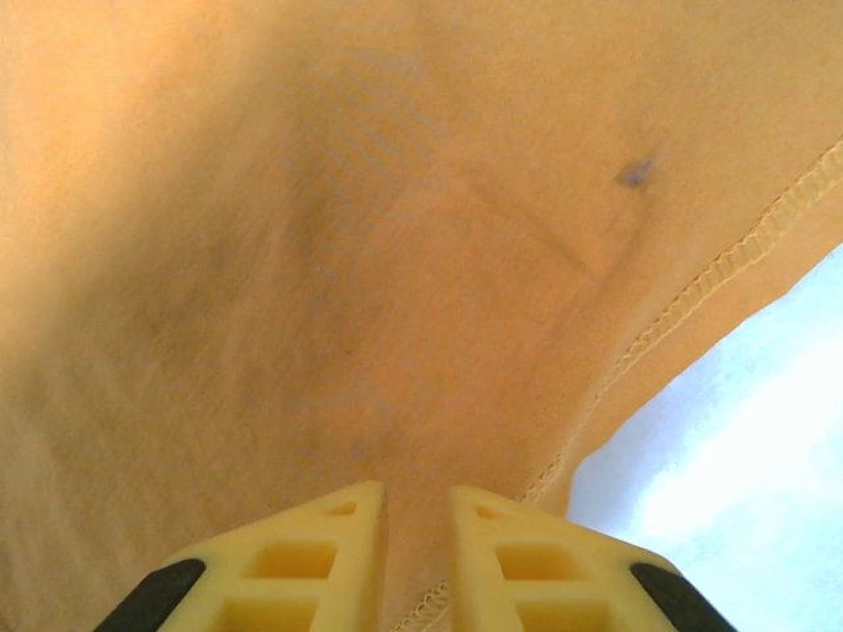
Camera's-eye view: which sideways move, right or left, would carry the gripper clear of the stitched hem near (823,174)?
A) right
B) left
B
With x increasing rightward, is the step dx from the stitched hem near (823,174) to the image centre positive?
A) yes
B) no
B
